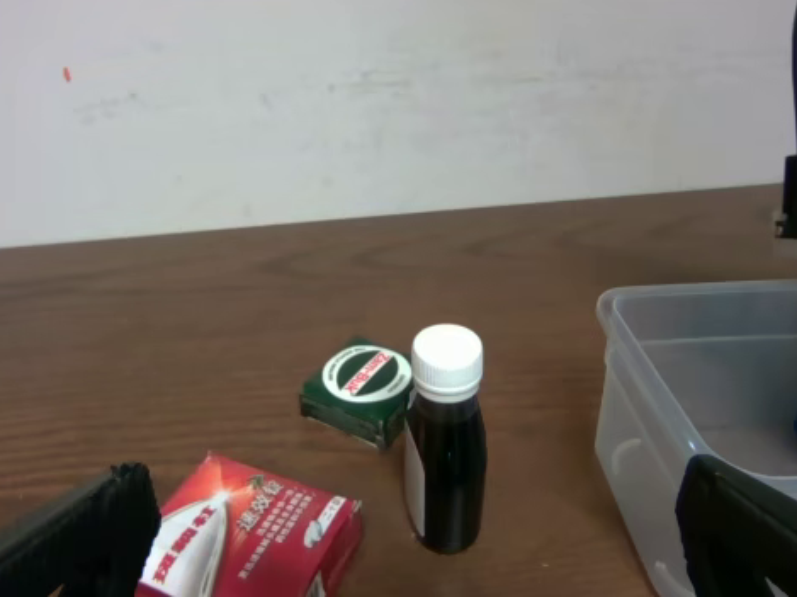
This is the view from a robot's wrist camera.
In the comparison between the small green box located at column 356, row 393 and the white cap, the closer to the camera is the white cap.
Measured across, the bottle comes to 3 cm.
Side to side, the width of the white cap is about 3 cm.
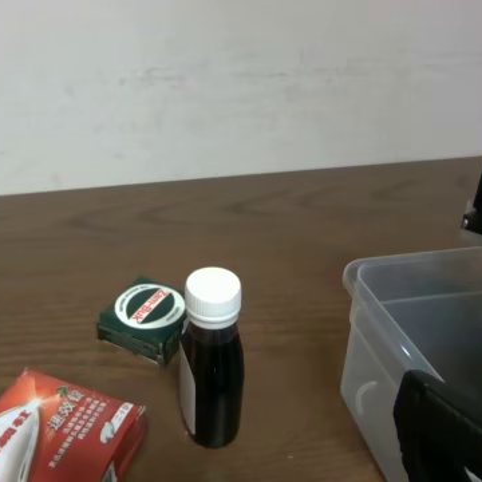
In the comparison between the bottle and the small green box, the closer to the camera is the bottle.
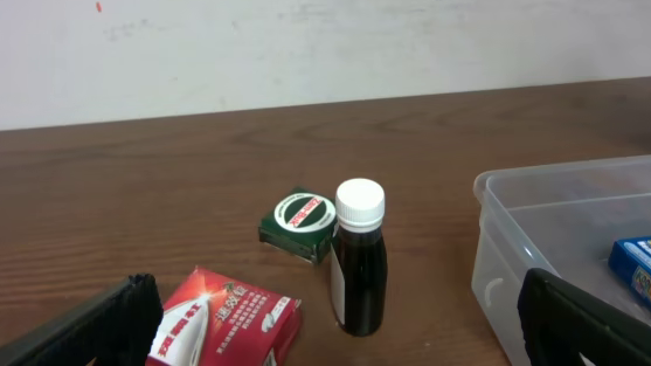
In the comparison between the white cap and the small green box, the closer to the camera is the white cap.
